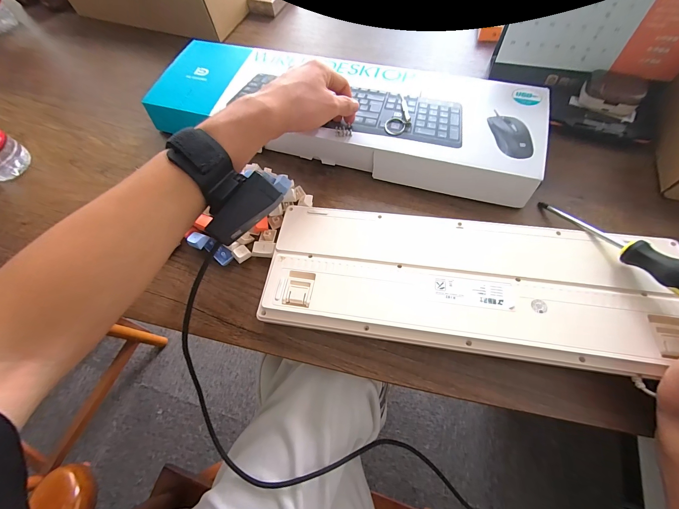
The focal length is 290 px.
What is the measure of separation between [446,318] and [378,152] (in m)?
0.21

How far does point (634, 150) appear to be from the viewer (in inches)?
14.58

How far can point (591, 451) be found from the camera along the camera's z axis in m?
0.83

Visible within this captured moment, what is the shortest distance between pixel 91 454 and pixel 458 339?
1231 millimetres

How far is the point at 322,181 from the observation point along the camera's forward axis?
15.04 inches

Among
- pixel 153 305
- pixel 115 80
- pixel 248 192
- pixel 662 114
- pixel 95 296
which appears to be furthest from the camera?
pixel 115 80

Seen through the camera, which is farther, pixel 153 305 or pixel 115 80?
pixel 115 80

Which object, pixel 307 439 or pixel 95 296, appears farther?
pixel 307 439

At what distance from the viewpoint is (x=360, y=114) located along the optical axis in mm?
366

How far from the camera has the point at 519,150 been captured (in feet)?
1.06

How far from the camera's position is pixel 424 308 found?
0.901ft

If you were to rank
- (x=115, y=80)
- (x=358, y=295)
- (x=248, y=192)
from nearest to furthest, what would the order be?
1. (x=248, y=192)
2. (x=358, y=295)
3. (x=115, y=80)

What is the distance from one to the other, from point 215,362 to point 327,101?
989 millimetres

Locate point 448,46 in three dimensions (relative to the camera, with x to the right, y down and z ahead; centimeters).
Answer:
(18.7, -35.8, 49.3)

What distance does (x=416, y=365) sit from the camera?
27.8cm

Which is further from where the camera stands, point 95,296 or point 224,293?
point 224,293

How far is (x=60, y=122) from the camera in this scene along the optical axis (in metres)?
0.47

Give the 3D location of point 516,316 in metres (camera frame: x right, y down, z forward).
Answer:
(0.162, 0.057, 0.263)

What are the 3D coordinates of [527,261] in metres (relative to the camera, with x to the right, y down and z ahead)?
(0.190, 0.007, 0.291)

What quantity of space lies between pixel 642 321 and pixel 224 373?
104.1 centimetres

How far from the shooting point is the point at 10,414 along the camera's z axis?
153 mm

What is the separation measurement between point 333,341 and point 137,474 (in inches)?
40.46

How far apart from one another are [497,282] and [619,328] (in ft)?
0.33
